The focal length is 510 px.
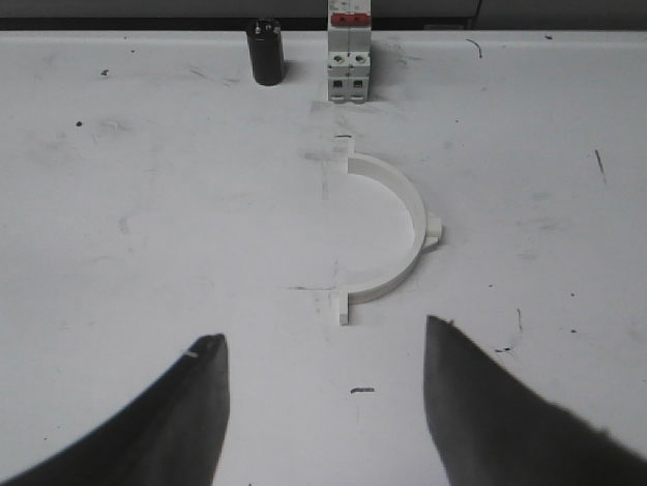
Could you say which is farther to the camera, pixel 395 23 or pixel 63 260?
pixel 395 23

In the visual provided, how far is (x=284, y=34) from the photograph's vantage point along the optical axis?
0.50 meters

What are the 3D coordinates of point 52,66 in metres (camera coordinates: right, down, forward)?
(-0.259, -0.168, 0.485)

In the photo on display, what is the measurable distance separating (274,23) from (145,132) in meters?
0.15

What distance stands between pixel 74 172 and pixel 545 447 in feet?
1.42

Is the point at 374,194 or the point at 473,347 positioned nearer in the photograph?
the point at 473,347

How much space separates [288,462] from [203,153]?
252mm

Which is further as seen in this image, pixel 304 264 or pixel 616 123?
pixel 616 123

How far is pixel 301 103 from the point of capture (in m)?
0.46

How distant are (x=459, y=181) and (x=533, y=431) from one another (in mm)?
355

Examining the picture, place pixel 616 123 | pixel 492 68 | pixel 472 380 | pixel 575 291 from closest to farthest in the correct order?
pixel 472 380 < pixel 575 291 < pixel 616 123 < pixel 492 68

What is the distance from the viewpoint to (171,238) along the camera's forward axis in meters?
0.39

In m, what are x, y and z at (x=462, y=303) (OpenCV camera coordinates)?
(0.097, 0.042, 0.360)

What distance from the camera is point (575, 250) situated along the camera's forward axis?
37.8 cm

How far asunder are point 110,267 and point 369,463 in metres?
0.23

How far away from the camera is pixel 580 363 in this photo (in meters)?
0.34

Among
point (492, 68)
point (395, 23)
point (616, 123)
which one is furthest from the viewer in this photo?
point (395, 23)

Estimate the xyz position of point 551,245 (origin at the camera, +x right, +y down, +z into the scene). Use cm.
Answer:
(16.8, 0.1, 38.0)

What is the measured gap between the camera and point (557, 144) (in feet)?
1.40

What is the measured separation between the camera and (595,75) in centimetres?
46.4

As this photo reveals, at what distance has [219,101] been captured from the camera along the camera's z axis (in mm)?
459

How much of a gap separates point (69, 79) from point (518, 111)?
0.41m

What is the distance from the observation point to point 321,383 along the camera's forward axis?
33.5cm
